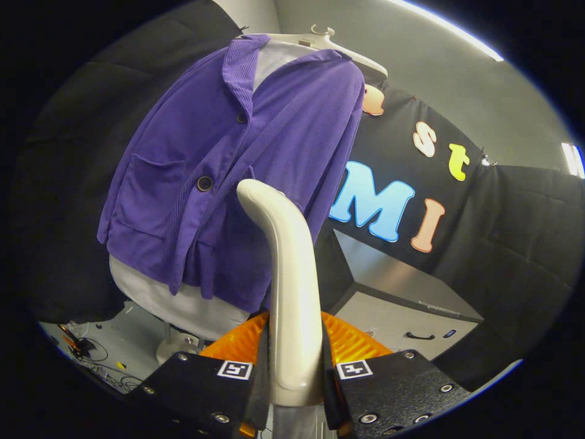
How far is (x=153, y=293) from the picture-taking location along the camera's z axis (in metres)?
0.28

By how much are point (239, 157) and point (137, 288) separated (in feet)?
1.10

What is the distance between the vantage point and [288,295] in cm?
11.2

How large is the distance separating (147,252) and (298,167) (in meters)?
0.29

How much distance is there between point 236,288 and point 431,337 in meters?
0.47

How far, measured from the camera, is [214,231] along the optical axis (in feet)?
0.87

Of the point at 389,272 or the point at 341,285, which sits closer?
the point at 341,285

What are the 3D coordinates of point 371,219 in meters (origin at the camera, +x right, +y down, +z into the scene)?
(0.344, -0.001, 0.826)

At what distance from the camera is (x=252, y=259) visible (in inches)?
11.35

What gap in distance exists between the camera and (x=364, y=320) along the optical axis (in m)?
0.29

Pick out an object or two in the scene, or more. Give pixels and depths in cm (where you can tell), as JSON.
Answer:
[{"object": "jacket", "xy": [222, 176], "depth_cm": 24.7}, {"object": "steamer", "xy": [289, 292], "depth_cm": 11.3}, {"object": "grey cabinet", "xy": [404, 305], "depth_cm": 28.8}, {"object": "pale hanger", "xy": [325, 39]}, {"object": "light grey garment", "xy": [185, 305], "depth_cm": 28.1}]

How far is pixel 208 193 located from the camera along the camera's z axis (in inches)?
9.88

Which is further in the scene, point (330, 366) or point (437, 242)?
point (437, 242)

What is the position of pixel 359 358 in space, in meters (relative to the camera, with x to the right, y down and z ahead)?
(0.032, 0.076, 0.069)

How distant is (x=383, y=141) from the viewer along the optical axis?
0.81 meters

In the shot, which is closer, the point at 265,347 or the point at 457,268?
the point at 265,347

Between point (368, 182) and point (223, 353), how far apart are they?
87.2 cm

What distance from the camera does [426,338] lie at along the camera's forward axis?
1.022ft
